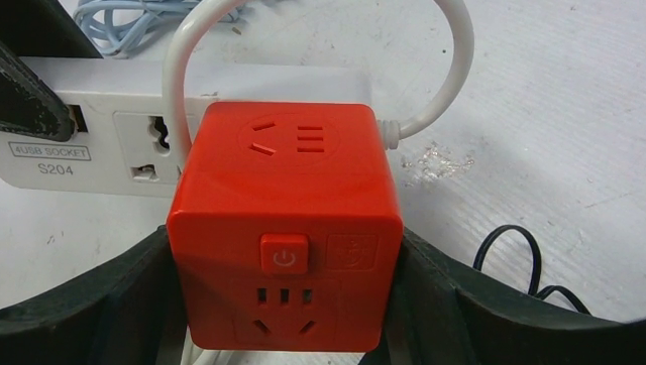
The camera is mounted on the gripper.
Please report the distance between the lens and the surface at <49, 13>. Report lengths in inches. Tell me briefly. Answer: Maybe 6.7 in.
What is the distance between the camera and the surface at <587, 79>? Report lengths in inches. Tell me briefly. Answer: Depth: 8.6 in.
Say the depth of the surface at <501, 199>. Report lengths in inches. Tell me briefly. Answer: Around 8.7 in.
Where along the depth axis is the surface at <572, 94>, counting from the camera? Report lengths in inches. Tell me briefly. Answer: Around 8.7 in.
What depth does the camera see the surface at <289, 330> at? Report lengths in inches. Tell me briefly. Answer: Approximately 5.0 in.
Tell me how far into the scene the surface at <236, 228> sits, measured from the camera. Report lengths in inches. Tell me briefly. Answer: I'd say 4.2 in.
